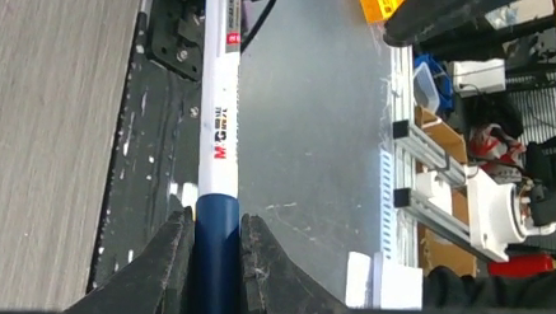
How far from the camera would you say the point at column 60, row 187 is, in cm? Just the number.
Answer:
40.0
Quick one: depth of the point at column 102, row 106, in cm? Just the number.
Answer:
44.5
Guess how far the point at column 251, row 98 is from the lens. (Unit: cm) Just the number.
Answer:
61.1
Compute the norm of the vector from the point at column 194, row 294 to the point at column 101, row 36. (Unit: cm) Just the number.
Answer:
38.3
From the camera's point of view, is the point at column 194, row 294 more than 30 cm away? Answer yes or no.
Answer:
no
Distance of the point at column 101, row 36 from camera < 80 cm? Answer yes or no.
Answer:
yes
